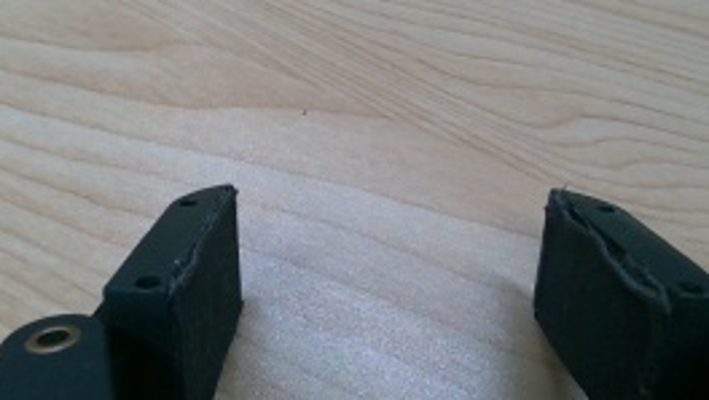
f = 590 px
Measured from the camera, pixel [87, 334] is 6.3 cm away.
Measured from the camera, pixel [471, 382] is 10.0 cm away.
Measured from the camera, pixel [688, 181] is 12.9 cm away.
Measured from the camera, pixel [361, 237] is 11.7 cm away.
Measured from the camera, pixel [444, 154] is 13.2 cm away.
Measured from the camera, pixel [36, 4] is 16.2 cm away.
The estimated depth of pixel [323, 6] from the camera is 16.4 cm.
